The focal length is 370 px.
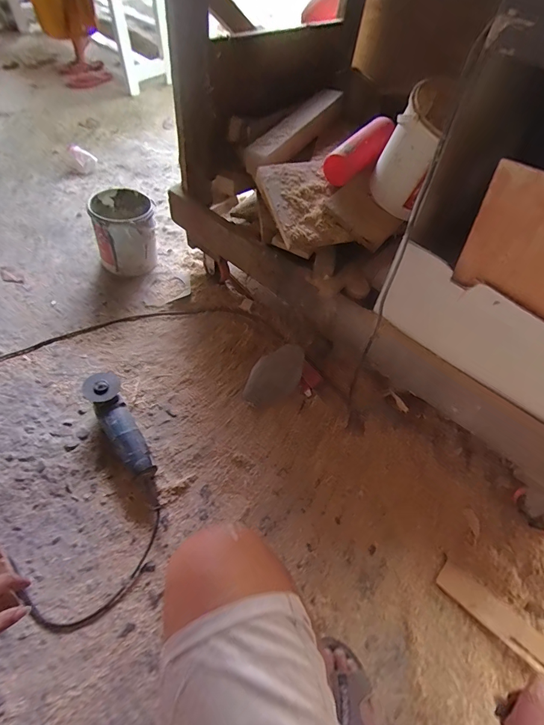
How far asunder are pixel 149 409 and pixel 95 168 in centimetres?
118.7

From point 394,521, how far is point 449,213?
0.626 meters

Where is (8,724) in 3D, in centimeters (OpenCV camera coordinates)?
(-40.7, 55.9, 57.7)

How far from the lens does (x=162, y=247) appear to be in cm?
133.7

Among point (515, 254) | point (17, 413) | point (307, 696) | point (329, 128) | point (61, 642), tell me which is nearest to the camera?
point (307, 696)

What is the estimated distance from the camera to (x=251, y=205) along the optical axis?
1.098 m

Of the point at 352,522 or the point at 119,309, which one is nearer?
the point at 352,522

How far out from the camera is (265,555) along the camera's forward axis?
403mm

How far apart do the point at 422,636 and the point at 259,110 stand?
1.333m

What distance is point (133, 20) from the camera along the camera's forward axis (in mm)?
2097

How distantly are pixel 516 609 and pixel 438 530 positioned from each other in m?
0.178

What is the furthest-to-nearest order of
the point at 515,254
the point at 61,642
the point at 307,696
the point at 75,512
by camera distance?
the point at 75,512 → the point at 61,642 → the point at 515,254 → the point at 307,696

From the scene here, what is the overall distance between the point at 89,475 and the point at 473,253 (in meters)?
0.853

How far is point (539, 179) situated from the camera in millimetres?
436

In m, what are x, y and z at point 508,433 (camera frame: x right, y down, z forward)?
(0.448, 0.135, 0.710)

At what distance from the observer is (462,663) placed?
2.181ft

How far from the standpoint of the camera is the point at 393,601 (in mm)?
714

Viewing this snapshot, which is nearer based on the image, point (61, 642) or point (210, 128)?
point (61, 642)

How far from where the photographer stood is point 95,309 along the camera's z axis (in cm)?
113.9

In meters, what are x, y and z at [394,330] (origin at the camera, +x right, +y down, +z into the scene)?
(0.236, -0.061, 0.721)

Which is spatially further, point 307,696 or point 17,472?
point 17,472

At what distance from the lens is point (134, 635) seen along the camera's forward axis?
25.92 inches

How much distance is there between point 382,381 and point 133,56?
6.737 feet
